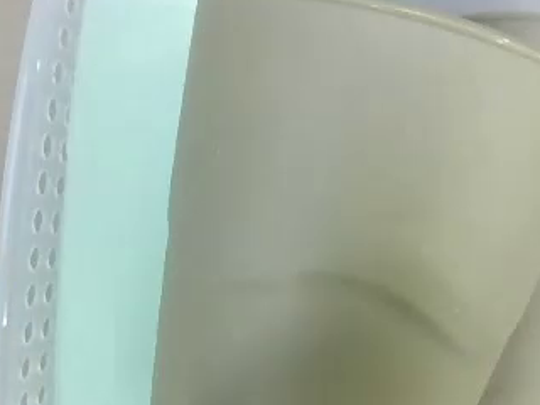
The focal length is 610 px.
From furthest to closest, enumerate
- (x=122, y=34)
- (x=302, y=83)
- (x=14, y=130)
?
1. (x=14, y=130)
2. (x=122, y=34)
3. (x=302, y=83)

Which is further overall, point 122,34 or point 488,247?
point 122,34

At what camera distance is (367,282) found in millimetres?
97

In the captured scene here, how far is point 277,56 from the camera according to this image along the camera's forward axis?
98 millimetres

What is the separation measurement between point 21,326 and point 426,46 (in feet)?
0.503

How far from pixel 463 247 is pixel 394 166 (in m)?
0.018

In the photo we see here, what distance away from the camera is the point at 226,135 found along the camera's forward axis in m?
0.108

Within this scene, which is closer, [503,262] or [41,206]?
[503,262]

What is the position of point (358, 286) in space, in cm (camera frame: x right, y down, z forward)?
(1.4, 1.3, 9.7)

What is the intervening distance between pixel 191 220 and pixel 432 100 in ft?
0.166

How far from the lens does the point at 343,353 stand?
0.101m

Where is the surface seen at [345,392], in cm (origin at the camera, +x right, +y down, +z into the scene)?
(1.3, 3.3, 10.3)

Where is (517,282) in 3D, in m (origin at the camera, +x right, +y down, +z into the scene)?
(0.045, 0.014, 0.105)

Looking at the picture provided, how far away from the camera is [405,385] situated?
10.2 centimetres

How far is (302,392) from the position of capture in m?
0.105

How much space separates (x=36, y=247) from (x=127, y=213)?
5.3 cm

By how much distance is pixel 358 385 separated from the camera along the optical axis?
0.102 m

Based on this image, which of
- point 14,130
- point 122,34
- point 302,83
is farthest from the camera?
point 14,130

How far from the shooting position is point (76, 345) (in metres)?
0.163

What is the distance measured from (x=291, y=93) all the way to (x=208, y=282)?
0.038m

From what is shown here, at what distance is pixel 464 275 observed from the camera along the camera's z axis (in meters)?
0.098

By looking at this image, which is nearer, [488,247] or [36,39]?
[488,247]

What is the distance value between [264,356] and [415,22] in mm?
63
